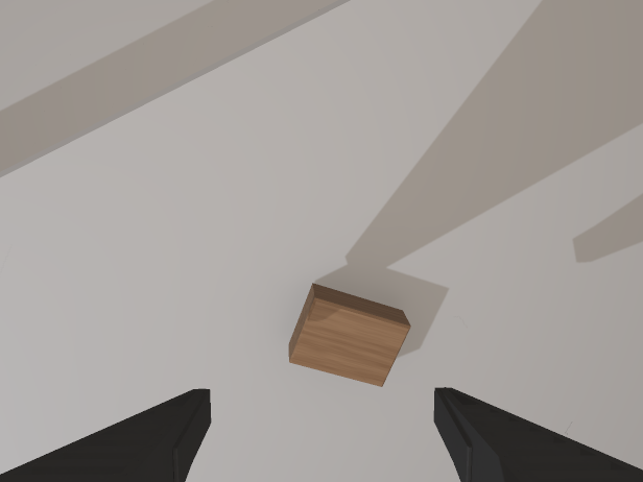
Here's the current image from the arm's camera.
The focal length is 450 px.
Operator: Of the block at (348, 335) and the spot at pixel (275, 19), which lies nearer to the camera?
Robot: the block at (348, 335)
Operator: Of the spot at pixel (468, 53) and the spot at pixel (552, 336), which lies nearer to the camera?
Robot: the spot at pixel (468, 53)
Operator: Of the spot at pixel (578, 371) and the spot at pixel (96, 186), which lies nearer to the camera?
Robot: the spot at pixel (96, 186)
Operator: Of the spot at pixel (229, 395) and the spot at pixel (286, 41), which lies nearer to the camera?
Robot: the spot at pixel (286, 41)
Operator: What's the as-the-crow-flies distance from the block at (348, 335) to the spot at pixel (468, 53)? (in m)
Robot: 0.116m
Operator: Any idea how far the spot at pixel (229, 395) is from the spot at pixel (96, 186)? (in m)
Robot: 0.106m
